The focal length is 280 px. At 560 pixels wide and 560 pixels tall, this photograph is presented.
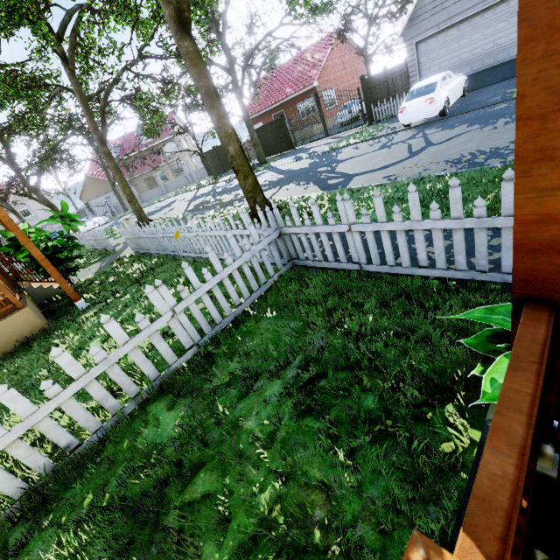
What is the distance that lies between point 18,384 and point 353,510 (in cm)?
564

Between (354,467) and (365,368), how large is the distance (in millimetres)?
827

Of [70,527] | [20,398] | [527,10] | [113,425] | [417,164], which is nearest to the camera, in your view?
[527,10]

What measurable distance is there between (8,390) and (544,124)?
3655mm

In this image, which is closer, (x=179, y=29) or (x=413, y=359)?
(x=413, y=359)

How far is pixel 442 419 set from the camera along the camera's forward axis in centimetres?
195

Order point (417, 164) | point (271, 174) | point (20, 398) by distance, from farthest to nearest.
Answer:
1. point (271, 174)
2. point (417, 164)
3. point (20, 398)

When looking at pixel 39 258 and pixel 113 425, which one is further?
pixel 39 258

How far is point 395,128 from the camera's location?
44.9 feet

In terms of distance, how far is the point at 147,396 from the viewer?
3.29 m

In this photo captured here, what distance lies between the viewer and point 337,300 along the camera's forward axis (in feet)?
11.5

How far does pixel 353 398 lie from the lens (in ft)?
7.62

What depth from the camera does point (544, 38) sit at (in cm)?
57

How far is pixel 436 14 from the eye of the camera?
558 inches

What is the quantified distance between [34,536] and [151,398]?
128 cm

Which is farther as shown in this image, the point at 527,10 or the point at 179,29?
the point at 179,29

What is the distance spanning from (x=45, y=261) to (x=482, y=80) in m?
19.4

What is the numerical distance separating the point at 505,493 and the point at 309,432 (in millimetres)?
1852

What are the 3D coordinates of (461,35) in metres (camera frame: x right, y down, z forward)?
(9.14, -12.32, 14.10)

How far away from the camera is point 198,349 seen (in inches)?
141

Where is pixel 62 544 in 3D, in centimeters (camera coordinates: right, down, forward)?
(-160, 195, 207)

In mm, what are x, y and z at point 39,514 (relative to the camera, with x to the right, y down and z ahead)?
(-2104, 2051, 2453)

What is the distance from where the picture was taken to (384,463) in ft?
5.72
